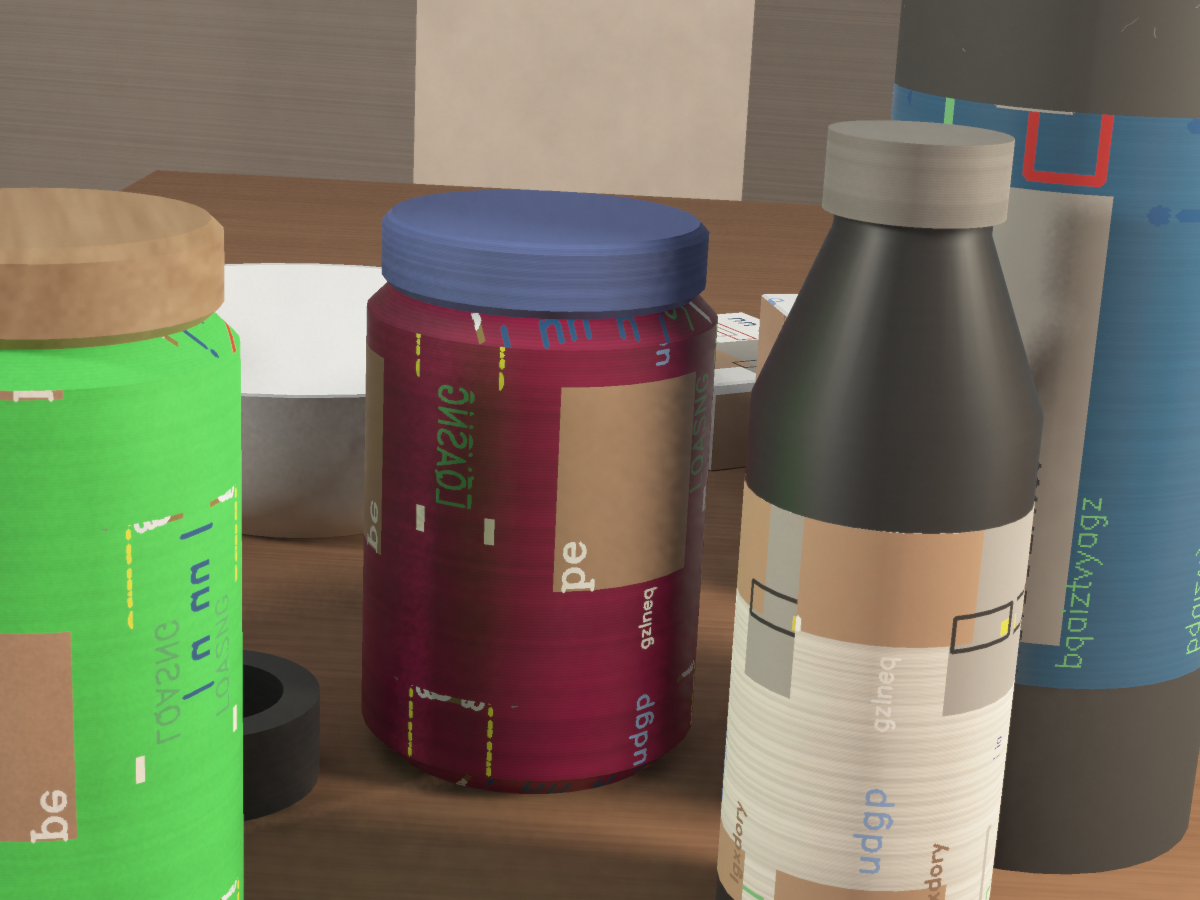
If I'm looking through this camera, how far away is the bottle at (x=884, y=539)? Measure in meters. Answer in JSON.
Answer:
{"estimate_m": 0.313}
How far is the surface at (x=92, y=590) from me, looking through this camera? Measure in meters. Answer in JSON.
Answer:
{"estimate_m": 0.295}
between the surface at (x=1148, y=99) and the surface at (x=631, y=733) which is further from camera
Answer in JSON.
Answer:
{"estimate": "surface at (x=631, y=733)"}
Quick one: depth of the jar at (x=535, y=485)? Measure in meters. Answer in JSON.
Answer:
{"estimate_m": 0.390}
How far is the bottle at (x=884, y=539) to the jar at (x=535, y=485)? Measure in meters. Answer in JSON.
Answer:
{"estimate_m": 0.096}
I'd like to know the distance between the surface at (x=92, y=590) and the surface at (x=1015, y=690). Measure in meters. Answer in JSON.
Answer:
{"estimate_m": 0.181}
